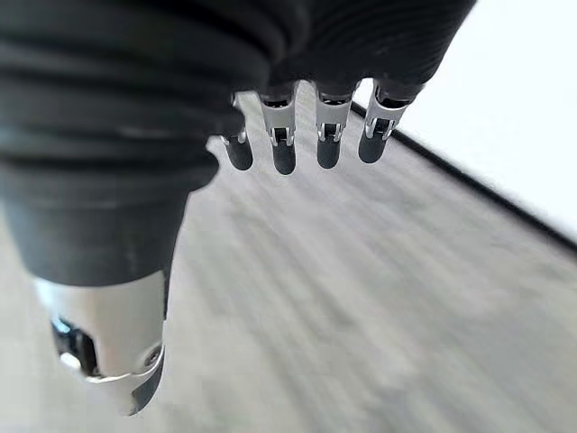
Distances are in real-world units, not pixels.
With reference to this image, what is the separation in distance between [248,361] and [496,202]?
73.9cm

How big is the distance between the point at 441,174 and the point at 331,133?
79.3cm

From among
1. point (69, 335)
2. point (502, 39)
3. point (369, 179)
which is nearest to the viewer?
point (69, 335)

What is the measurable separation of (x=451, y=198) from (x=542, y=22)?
1.352 feet

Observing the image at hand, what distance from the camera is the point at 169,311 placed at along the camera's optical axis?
81.0 centimetres

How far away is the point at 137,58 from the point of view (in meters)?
0.039

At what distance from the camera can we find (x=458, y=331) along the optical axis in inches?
23.53

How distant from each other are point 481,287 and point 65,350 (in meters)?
0.768

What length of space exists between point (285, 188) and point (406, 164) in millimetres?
379

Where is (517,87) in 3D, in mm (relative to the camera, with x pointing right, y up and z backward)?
(469, 276, -540)

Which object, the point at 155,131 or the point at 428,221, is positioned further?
the point at 428,221

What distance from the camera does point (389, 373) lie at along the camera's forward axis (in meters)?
0.593

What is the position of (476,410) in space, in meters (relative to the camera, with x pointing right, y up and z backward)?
(0.376, -0.334, -0.524)

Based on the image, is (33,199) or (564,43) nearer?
(33,199)

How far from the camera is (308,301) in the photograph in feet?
2.345

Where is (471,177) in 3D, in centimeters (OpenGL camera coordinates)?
(52.7, 14.3, -76.0)

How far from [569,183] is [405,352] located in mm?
474

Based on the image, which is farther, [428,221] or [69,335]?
[428,221]

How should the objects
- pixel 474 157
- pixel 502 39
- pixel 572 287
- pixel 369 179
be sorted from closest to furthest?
pixel 502 39, pixel 572 287, pixel 474 157, pixel 369 179

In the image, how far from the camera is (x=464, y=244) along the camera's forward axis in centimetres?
69.3

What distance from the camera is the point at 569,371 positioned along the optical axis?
512mm

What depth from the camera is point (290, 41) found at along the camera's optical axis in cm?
5.2

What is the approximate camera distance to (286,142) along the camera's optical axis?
18.6cm
